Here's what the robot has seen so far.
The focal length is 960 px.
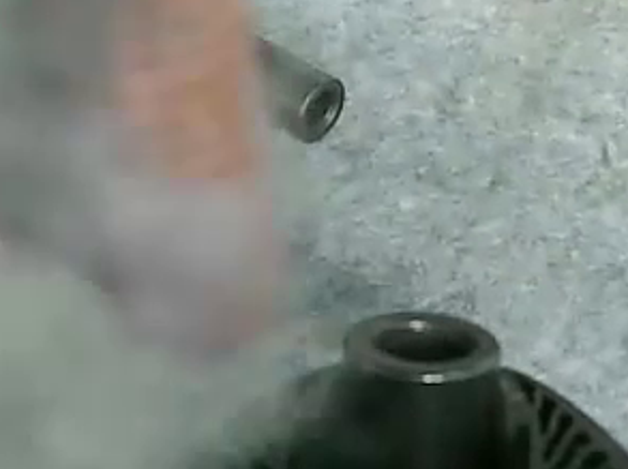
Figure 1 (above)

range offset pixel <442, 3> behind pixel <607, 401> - 3 inches
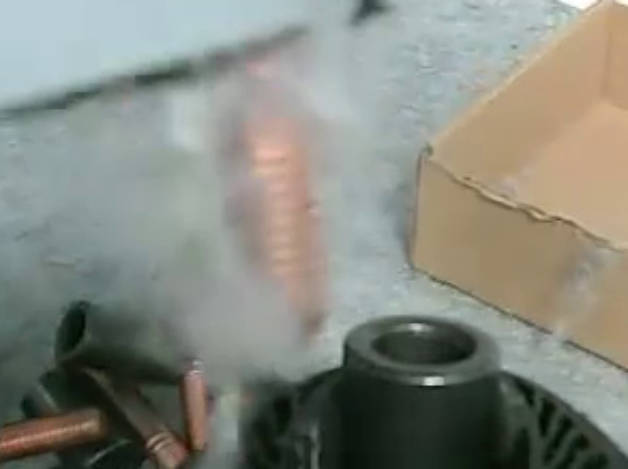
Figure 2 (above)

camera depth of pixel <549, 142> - 15 inches
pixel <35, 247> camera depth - 13 inches
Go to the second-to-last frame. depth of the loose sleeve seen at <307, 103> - 9 inches
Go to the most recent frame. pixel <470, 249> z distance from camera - 12 inches
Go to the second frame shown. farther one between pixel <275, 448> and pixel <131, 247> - pixel <131, 247>
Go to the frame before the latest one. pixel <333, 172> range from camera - 9 inches
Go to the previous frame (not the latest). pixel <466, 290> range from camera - 9 inches
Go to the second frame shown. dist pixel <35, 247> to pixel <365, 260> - 4 inches
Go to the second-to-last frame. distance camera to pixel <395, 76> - 10 inches
